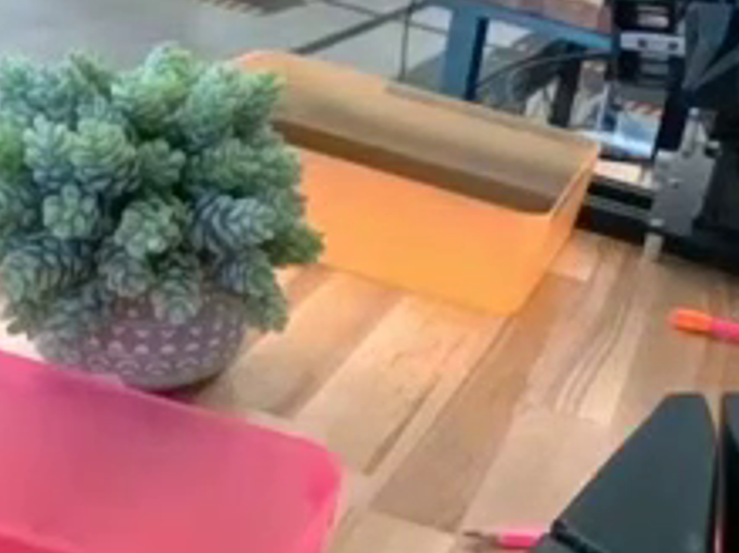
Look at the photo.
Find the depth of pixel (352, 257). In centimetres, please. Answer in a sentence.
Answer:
Pixel (352, 257) is at a depth of 66.3 cm.
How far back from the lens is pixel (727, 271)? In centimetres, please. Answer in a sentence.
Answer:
Pixel (727, 271) appears at a camera distance of 74.4 cm.
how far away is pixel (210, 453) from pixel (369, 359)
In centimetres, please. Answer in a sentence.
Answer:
A straight line from pixel (369, 359) to pixel (210, 453) would be 18.9 cm long.
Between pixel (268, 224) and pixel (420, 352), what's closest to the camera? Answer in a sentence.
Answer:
Between pixel (268, 224) and pixel (420, 352), the lens is nearest to pixel (268, 224).
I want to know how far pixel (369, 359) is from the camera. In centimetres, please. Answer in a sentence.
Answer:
The picture puts pixel (369, 359) at a depth of 57.1 cm.
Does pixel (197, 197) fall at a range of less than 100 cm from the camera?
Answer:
yes
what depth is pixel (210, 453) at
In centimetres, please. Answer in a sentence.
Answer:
In this image, the depth of pixel (210, 453) is roughly 39.0 cm.
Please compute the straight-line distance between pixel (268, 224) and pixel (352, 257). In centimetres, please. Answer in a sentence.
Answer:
The distance separating pixel (268, 224) and pixel (352, 257) is roughly 20.6 cm.
